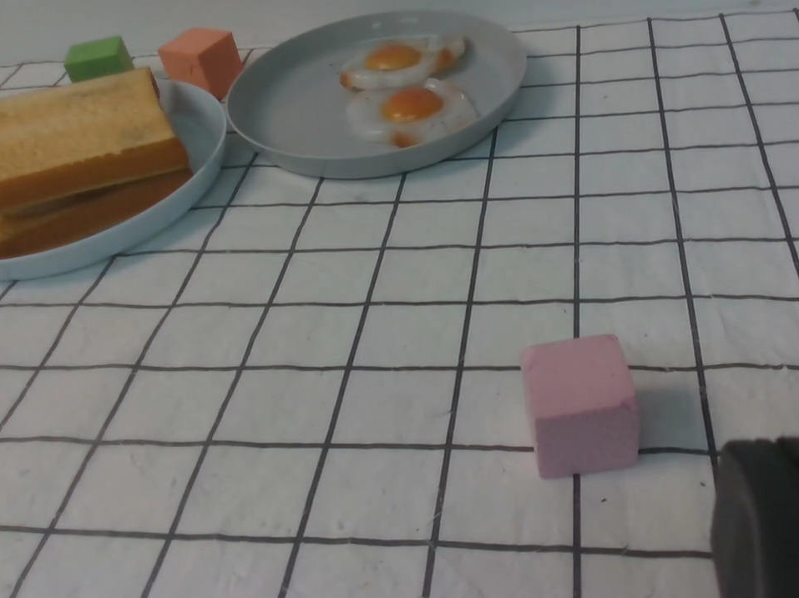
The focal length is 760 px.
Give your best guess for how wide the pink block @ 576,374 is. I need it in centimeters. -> 3.4 cm.
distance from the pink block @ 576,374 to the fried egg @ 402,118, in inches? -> 10.0 in.
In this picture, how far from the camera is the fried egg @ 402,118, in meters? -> 0.454 m.
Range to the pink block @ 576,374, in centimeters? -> 25.6 cm.
